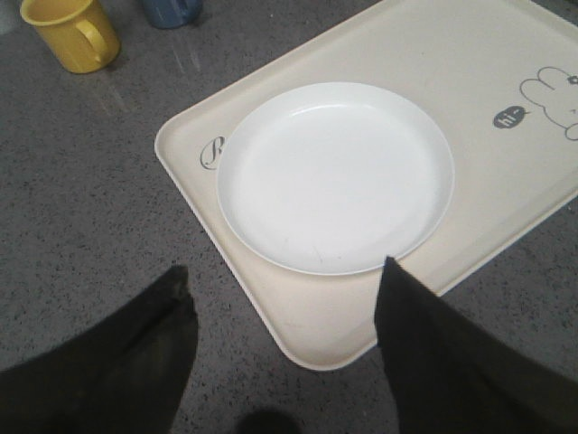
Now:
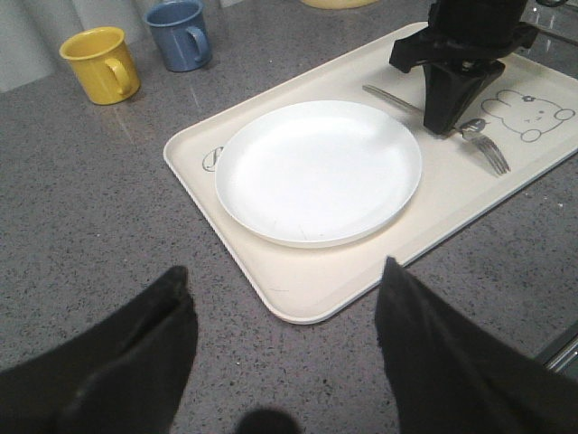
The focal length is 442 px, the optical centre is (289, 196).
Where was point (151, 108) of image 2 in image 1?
[136, 80]
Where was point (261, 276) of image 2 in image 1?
[273, 307]
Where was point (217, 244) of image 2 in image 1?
[222, 264]
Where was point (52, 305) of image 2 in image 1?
[46, 336]
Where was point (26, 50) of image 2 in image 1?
out of view
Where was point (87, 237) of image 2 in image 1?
[77, 251]
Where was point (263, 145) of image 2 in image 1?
[268, 136]
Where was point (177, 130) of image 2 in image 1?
[168, 113]
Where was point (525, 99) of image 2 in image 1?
[571, 80]
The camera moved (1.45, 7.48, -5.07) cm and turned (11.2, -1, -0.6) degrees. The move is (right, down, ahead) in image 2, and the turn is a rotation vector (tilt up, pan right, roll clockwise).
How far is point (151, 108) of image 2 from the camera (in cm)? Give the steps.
Same point in image 1: (136, 80)
Lens distortion: small
Without the rotation = (136, 80) rotated by (-11.2, 1, 0.6) degrees = (150, 168)
Parallax in y = 168 − 108 = 60 px
Pixels from centre = 168 − 196 = -28 px
Depth = (focal length × move down − pixels from centre × move ahead) ÷ parallax = (442 × 7.48 − (-28) × (-5.07)) ÷ 60 = (3306.16 − 141.96) ÷ 60 = 3164.2 ÷ 60 = 52.7 cm
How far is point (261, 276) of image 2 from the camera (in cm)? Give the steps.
Same point in image 1: (273, 307)
Lens distortion: small
Without the rotation = (273, 307) rotated by (-11.2, 1, 0.6) degrees = (278, 405)
Parallax in y = 405 − 276 = 129 px
Pixels from centre = 405 − 196 = 209 px
Depth = (focal length × move down − pixels from centre × move ahead) ÷ parallax = (442 × 7.48 − 209 × (-5.07)) ÷ 129 = (3306.16 − (-1059.63)) ÷ 129 = 4365.79 ÷ 129 = 33.8 cm
